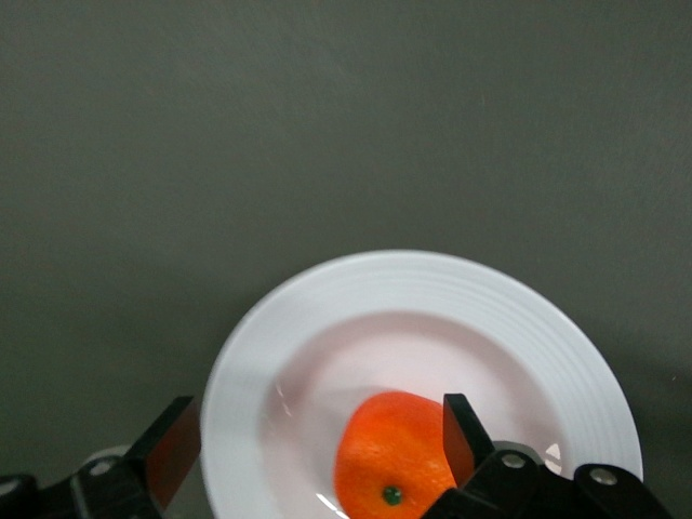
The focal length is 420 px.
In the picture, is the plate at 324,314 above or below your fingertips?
above
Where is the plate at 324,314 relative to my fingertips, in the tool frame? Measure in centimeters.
left by 0.2 centimeters, up by 3.3 centimeters and forward by 5.1 centimeters
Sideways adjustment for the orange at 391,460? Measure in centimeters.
right by 2.9 centimeters
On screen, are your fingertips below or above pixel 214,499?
above
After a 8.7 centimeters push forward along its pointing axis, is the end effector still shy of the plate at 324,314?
no
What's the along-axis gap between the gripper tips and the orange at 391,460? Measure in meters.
0.020 meters
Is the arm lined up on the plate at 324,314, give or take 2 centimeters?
no
